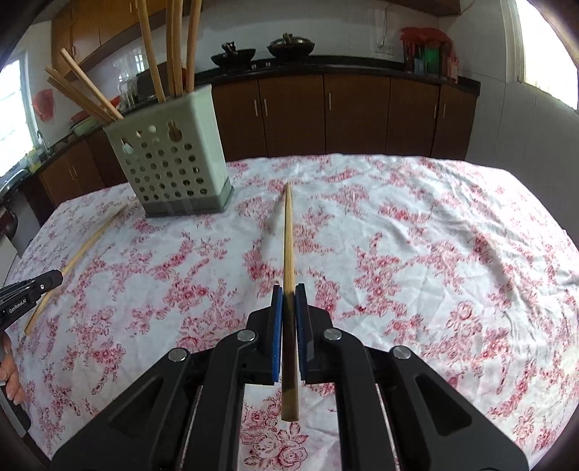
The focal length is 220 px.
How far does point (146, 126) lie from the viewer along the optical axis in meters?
0.176

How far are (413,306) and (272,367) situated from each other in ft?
0.433

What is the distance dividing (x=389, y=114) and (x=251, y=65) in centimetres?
94.7

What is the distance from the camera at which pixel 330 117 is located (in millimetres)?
1211

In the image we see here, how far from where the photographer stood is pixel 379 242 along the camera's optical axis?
0.204 m

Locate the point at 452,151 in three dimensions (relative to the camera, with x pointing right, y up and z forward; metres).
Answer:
(1.244, 0.633, 1.273)

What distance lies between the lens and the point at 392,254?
0.191 metres

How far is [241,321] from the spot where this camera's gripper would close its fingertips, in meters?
0.053

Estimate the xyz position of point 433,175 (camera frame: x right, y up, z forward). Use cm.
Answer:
(23.3, 9.6, 29.8)

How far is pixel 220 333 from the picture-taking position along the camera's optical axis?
0.487 ft

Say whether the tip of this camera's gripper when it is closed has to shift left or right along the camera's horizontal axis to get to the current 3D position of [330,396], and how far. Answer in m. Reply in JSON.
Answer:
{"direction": "right", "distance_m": 0.025}

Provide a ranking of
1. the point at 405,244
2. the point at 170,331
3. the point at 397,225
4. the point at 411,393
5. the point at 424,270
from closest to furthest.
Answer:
the point at 411,393
the point at 170,331
the point at 424,270
the point at 405,244
the point at 397,225

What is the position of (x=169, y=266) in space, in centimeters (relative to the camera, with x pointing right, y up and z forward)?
(-12.1, -3.1, 20.1)

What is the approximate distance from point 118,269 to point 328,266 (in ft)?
0.760

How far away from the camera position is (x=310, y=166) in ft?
1.067

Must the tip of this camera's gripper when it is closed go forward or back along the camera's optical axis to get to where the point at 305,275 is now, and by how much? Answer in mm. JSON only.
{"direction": "forward", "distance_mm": 54}

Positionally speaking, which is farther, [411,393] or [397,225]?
[397,225]

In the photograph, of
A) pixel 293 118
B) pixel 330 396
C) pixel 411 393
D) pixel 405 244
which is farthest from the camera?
pixel 293 118

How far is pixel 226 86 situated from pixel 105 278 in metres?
1.284

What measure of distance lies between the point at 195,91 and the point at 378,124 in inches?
53.75

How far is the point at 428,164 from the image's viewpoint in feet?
1.073

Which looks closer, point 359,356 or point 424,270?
point 359,356

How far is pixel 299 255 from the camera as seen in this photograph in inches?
7.88

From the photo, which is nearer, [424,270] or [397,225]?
[424,270]

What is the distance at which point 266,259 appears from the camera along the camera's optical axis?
19.9 cm

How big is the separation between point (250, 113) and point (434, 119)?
1224mm

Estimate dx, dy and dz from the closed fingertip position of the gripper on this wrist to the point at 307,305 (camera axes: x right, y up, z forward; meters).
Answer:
(0.008, 0.004, -0.030)
